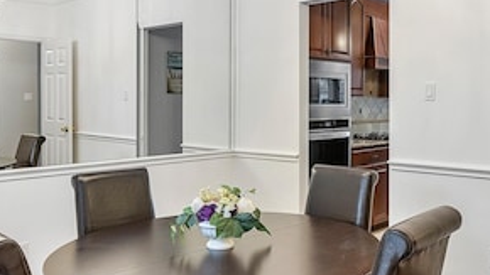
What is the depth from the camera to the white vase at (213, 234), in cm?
199.8
